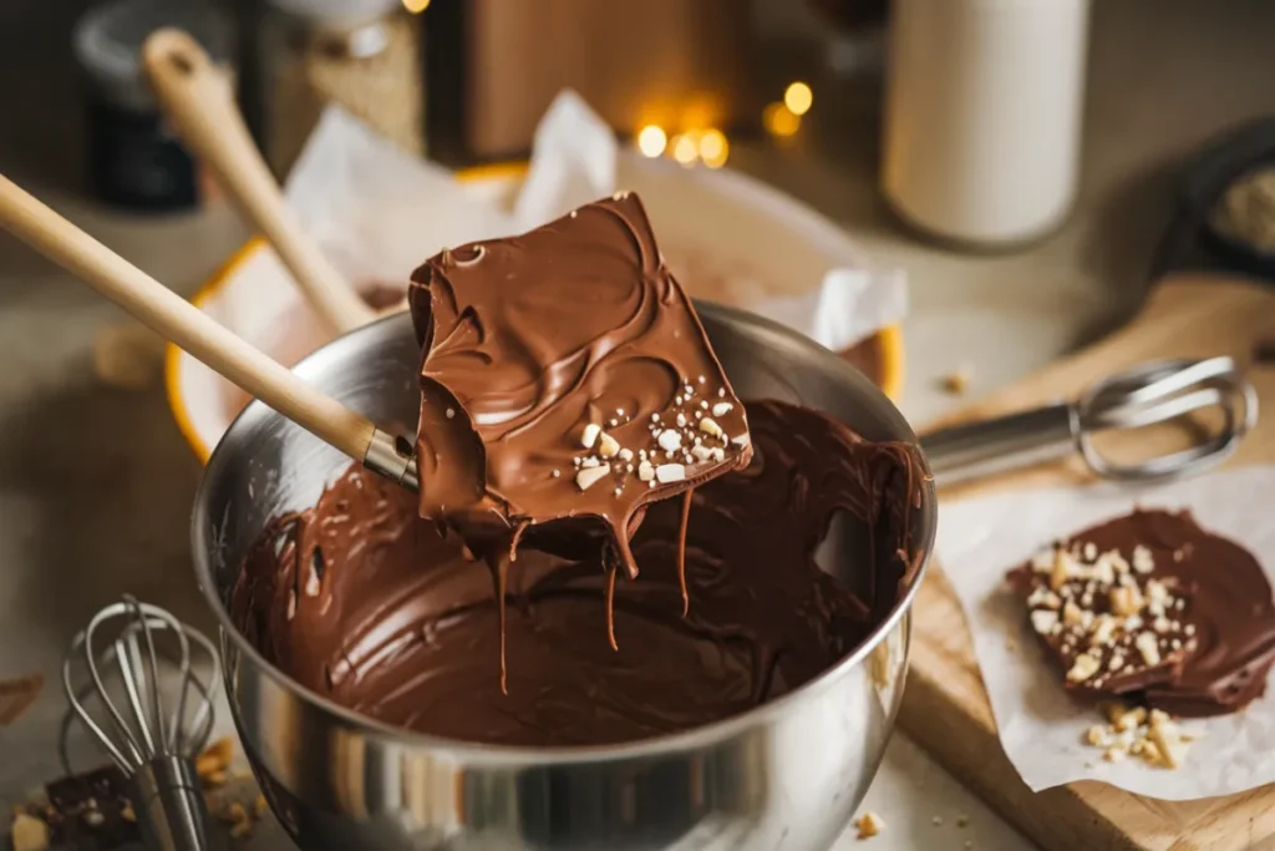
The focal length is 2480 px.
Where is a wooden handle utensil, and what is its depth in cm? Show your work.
Pixel: (244, 167)
Opposite edges: (152, 35), (354, 328)
Span in the image = √((354 − 152)² + (328 − 35)²) = 356 px
Actual span ≈ 11.6 cm
Depth = focal length × actual span / span in the image = 2480 × 11.6 / 356 = 80.8 cm
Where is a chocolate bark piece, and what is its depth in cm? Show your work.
Pixel: (565, 383)
Opposite edges: (552, 222), (578, 543)
Span in the image = √((578 − 552)² + (543 − 222)²) = 322 px
Actual span ≈ 8.8 cm
Depth = focal length × actual span / span in the image = 2480 × 8.8 / 322 = 67.8 cm
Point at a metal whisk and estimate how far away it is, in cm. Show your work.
Pixel: (1102, 416)
Opposite edges: (928, 457), (1255, 398)
Span in the image = √((1255 − 928)² + (457 − 398)²) = 332 px
Actual span ≈ 11.0 cm
Depth = focal length × actual span / span in the image = 2480 × 11.0 / 332 = 82.2 cm
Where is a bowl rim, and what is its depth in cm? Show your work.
Pixel: (584, 750)
Opposite edges: (222, 623), (931, 556)
Span in the image = √((931 − 222)² + (623 − 556)²) = 712 px
Actual span ≈ 17.7 cm
Depth = focal length × actual span / span in the image = 2480 × 17.7 / 712 = 61.7 cm
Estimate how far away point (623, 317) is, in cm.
68.7
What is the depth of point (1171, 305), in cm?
90.5
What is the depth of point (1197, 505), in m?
0.82
